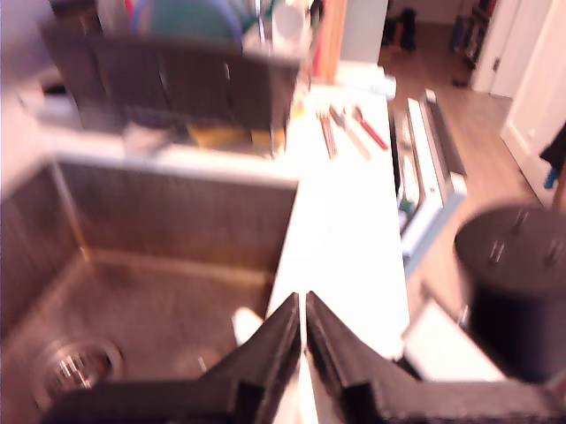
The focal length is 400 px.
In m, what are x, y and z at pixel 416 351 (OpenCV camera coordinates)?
(0.058, 0.062, 0.189)

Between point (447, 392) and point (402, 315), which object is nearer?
point (447, 392)

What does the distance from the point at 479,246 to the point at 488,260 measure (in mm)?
13

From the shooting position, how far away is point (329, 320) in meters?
0.108

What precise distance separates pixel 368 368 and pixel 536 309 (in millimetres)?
147

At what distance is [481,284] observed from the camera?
0.206 meters

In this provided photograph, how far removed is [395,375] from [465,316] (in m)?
0.155

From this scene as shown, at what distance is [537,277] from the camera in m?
0.199

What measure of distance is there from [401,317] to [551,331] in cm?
22.6

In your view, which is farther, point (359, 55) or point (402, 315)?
point (359, 55)

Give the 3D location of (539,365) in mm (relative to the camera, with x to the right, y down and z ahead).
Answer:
(126, 75, 206)

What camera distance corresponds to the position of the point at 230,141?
1.835 ft

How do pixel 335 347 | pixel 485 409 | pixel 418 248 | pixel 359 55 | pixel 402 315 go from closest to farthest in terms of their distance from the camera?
pixel 485 409 → pixel 335 347 → pixel 402 315 → pixel 418 248 → pixel 359 55

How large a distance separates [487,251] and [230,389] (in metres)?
0.201

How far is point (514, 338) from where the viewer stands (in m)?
0.200

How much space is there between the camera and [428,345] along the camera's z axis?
0.621ft

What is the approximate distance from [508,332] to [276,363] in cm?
16.1

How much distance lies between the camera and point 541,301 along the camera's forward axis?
7.46 inches

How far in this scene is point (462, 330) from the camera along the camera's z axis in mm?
199

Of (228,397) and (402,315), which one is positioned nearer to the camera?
(228,397)

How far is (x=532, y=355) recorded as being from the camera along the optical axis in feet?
0.665

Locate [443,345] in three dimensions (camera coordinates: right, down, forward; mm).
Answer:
(70, 59, 188)

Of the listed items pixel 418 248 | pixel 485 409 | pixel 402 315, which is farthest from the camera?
pixel 418 248
